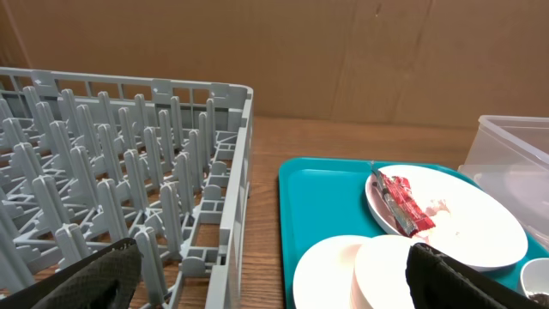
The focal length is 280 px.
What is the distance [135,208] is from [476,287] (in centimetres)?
32.0

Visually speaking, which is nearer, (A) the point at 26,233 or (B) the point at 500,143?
(A) the point at 26,233

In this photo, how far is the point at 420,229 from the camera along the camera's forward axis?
0.952 feet

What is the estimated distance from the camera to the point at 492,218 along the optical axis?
0.353m

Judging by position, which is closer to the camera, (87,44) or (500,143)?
(500,143)

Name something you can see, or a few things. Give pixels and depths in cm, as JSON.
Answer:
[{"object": "teal tray", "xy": [326, 189], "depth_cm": 40.4}, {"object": "pink bowl", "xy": [360, 266], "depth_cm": 18.7}, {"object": "rack", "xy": [129, 154], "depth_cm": 28.5}]

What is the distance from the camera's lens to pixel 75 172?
11.47 inches

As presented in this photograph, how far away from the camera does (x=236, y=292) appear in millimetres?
201

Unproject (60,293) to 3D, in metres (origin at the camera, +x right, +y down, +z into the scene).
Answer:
(-0.047, 0.030, 0.061)

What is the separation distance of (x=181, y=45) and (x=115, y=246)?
0.535 m

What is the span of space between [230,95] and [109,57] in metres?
0.291

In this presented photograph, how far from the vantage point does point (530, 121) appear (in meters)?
0.432

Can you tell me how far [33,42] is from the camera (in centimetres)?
53.5

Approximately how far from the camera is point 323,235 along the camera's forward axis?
325mm

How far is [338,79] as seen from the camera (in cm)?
58.2

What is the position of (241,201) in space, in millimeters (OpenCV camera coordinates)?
(-31, 42, 257)

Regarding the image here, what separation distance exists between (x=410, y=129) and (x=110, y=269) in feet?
2.163

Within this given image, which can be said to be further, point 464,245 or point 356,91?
point 356,91
